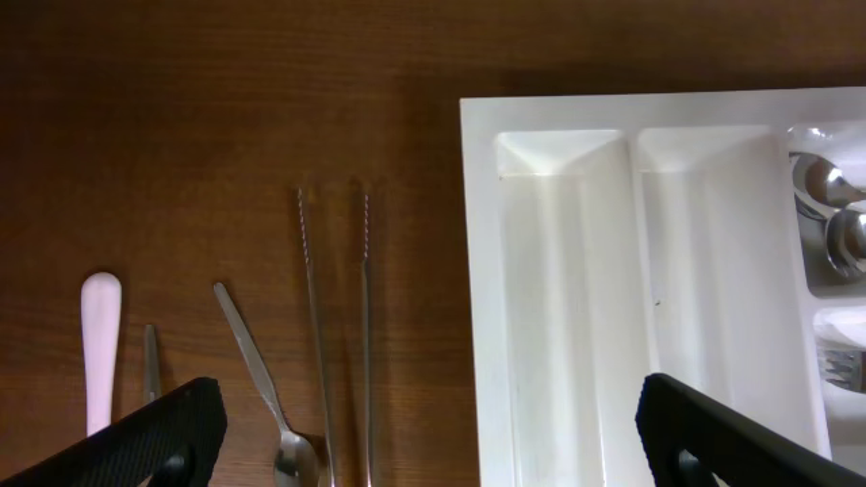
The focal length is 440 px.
Does the right half of the photo contain less or more of the thin utensil at pixel (302, 209) than the left half?
Answer: Less.
Coming at the spoon at pixel (299, 466) from the side opposite the gripper: is that from the left or right in the image?
Answer: Left.
